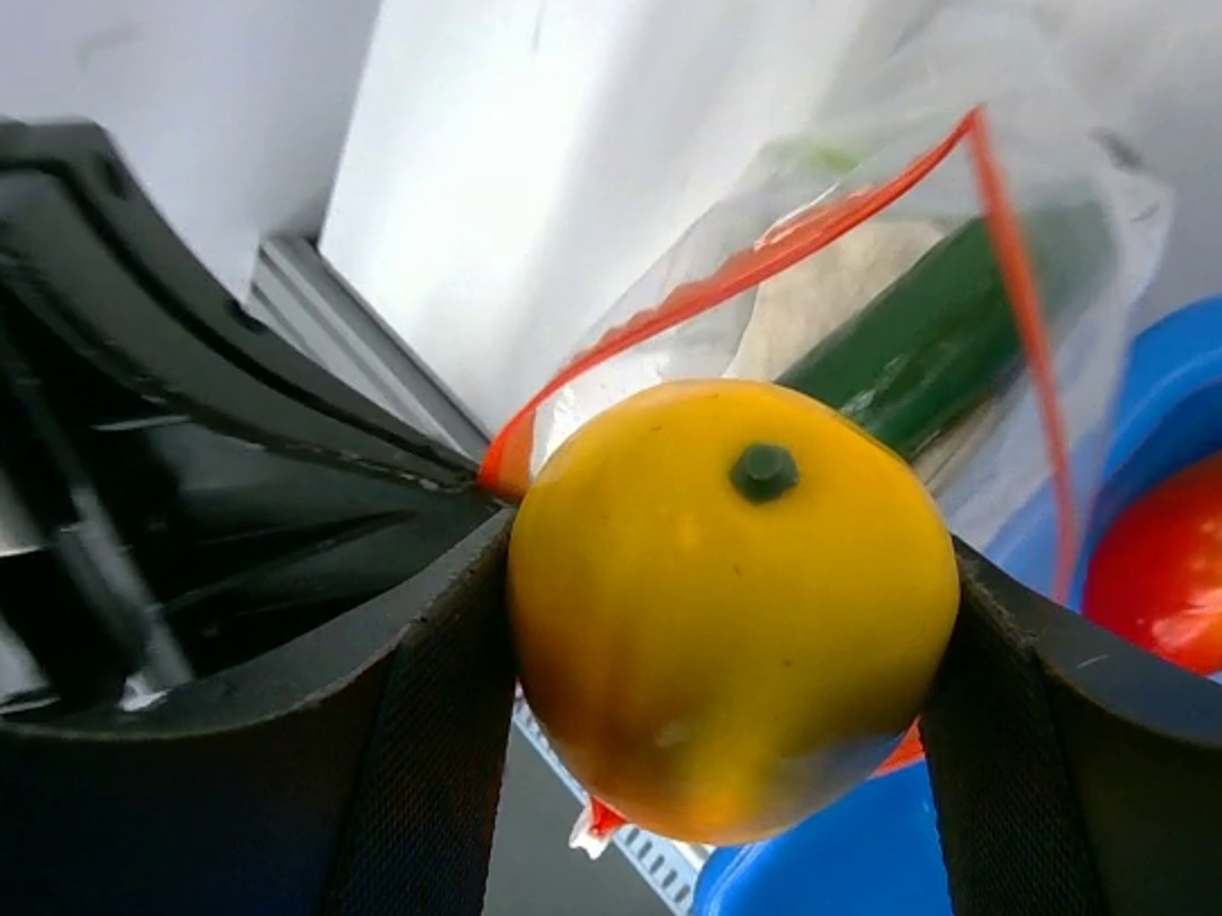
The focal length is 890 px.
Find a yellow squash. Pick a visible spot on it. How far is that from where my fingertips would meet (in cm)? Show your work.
Where the fingertips would meet: pixel (709, 537), depth ≈ 14.9 cm
Yellow squash: pixel (737, 581), depth ≈ 11.0 cm
Ahead = object depth - fingertip depth = 11.0 - 14.9 = -3.9 cm
Right of the fingertips ≈ 0.4 cm
Down from the fingertips ≈ 0.1 cm
Straight-line distance = √(ahead² + right² + down²) = √((-3.9)² + 0.4² + 0.1²) = 3.9 cm
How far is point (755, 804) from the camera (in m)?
0.12
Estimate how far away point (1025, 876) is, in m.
0.10
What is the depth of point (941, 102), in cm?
34.9
